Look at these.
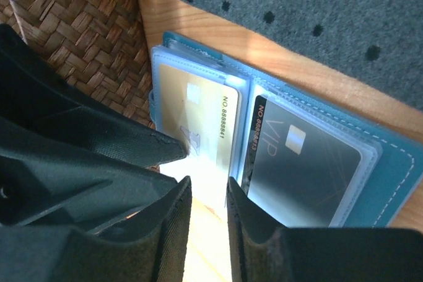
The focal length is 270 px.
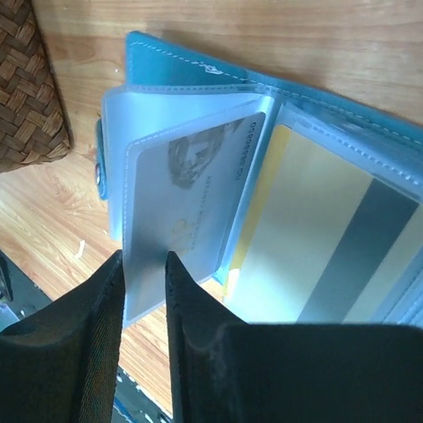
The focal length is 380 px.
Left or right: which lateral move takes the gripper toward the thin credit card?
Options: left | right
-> right
